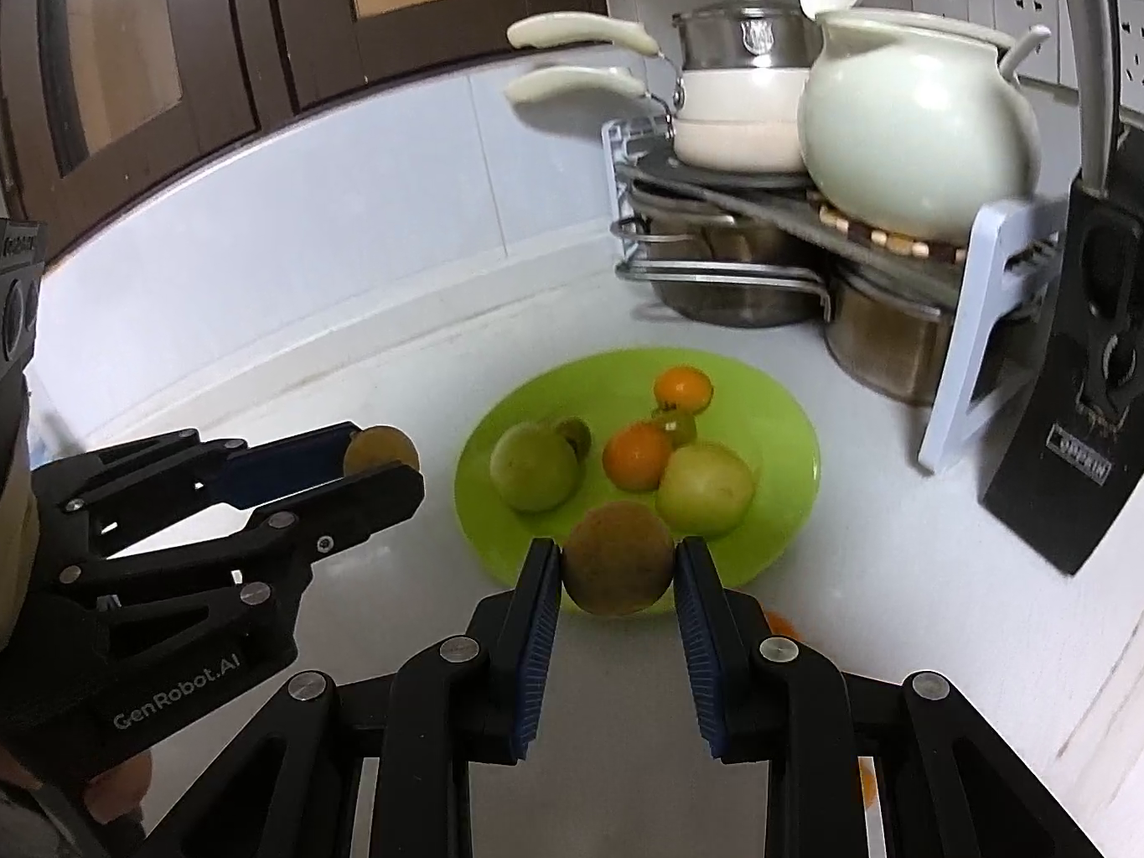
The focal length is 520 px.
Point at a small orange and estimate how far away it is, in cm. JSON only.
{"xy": [685, 390], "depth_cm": 33.2}
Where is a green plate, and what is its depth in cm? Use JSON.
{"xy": [751, 416], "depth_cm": 32.9}
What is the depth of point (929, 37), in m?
0.165
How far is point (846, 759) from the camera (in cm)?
5.0
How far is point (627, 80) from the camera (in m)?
0.382
